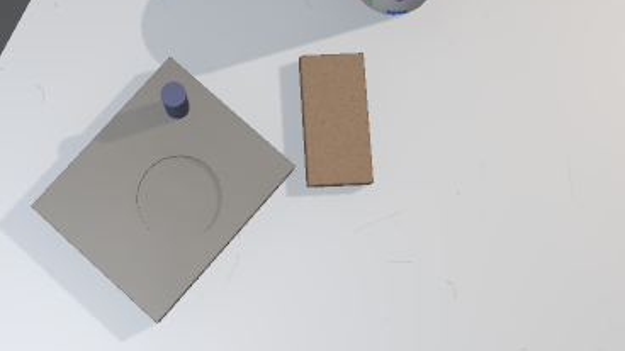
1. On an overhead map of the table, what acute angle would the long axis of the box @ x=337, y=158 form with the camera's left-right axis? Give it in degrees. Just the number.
87
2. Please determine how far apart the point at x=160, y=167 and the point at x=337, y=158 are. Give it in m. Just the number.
0.10
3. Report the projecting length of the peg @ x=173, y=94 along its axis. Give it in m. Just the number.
0.04
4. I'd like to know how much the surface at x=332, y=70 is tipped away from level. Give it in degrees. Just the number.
0
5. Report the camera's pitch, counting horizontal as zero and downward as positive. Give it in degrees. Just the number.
82
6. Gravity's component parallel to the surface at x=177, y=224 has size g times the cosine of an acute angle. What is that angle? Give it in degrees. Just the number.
90
